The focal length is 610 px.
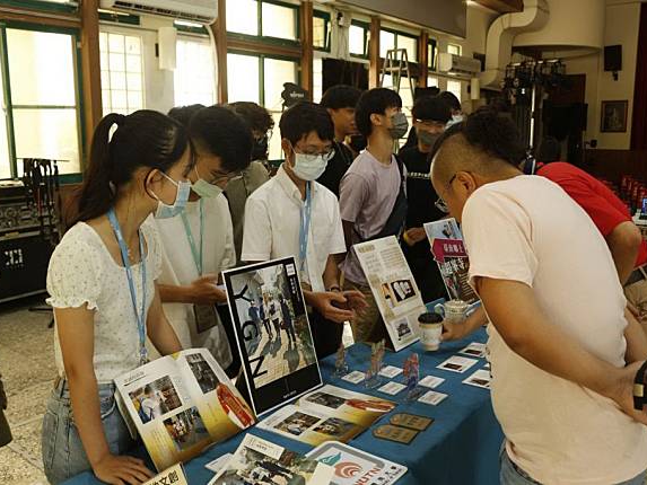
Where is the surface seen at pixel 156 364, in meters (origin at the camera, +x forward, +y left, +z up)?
(1.37, 0.38, -0.28)

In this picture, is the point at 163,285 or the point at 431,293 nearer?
the point at 163,285

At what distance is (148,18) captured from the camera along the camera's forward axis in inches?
223

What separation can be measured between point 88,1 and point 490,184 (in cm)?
498

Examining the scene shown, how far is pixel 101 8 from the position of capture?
17.1ft

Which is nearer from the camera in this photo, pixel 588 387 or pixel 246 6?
pixel 588 387

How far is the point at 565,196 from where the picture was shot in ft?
3.71

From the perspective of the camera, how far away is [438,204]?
9.82 feet

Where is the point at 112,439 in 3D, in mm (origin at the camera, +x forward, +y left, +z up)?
(1365, 474, -442)

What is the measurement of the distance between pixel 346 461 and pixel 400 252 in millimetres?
1004

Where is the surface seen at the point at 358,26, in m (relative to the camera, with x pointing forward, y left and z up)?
(8.43, -0.48, 2.98)

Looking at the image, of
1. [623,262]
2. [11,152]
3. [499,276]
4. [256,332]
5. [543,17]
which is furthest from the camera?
[543,17]

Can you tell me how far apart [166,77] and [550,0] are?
826 cm

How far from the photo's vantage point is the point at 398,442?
1.45 meters

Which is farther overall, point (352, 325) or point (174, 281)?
point (352, 325)

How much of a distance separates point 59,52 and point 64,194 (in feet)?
4.06

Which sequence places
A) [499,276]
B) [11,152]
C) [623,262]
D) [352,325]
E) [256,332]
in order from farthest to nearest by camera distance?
[11,152] > [352,325] > [623,262] > [256,332] > [499,276]

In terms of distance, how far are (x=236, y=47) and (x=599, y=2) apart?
791cm

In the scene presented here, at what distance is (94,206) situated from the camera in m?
1.35

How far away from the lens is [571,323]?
3.46ft

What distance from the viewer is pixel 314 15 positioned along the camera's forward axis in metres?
7.61

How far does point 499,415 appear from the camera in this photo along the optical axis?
46.6 inches

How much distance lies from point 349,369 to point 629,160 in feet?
40.5
